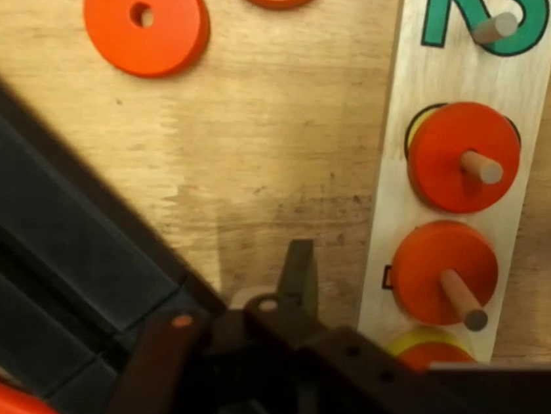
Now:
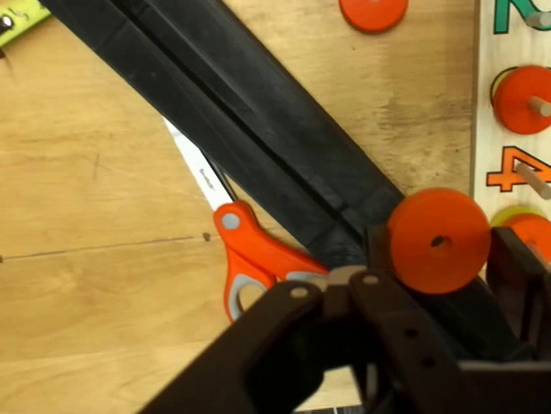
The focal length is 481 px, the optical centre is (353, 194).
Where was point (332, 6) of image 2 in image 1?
[80, 33]
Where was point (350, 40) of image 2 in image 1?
[113, 88]
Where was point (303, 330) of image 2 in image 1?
on the gripper
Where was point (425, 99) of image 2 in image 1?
[237, 193]
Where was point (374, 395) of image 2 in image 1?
on the gripper
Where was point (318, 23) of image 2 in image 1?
[59, 55]
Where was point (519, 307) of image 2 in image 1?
on the gripper
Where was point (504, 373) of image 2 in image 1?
on the gripper
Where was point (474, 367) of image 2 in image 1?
on the gripper
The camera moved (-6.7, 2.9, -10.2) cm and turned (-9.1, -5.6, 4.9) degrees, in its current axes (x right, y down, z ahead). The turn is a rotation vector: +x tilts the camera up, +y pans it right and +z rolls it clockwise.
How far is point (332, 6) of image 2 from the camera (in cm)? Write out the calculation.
Match in image 1: (80, 33)
Lens distortion: small
With the camera's turn undone = (80, 33) rotated by (9.1, 5.6, -4.9) degrees = (108, -23)
Disparity in x = 108 − 332 = -224 px
Pixels from centre = 108 − 353 = -245 px
Depth = (focal length × move right − pixels from centre × move ahead) ÷ disparity = (481 × (-6.7) − (-245) × (-10.2)) ÷ (-224) = (-3222.7 − 2499) ÷ (-224) = -5721.7 ÷ (-224) = 25.5 cm
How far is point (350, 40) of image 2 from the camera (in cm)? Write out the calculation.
Match in image 1: (113, 88)
Lens distortion: small
With the camera's turn undone = (113, 88) rotated by (9.1, 5.6, -4.9) degrees = (149, 30)
Disparity in x = 149 − 350 = -201 px
Pixels from centre = 149 − 353 = -204 px
Depth = (focal length × move right − pixels from centre × move ahead) ÷ disparity = (481 × (-6.7) − (-204) × (-10.2)) ÷ (-201) = (-3222.7 − 2080.8) ÷ (-201) = -5303.5 ÷ (-201) = 26.4 cm
